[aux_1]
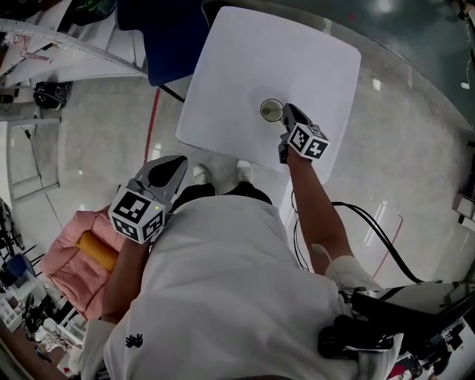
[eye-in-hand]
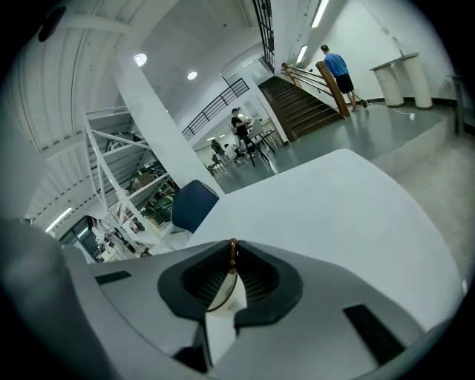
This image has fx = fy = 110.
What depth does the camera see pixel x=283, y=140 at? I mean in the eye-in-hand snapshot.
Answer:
229.5 centimetres
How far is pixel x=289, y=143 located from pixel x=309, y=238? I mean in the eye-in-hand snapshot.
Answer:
259.6 centimetres
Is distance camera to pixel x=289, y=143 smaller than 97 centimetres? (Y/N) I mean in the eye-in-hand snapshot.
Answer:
N
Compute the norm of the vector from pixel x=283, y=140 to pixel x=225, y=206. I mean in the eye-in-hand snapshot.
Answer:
239.9 centimetres
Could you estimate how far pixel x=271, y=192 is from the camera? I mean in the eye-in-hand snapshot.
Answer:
36.5 centimetres
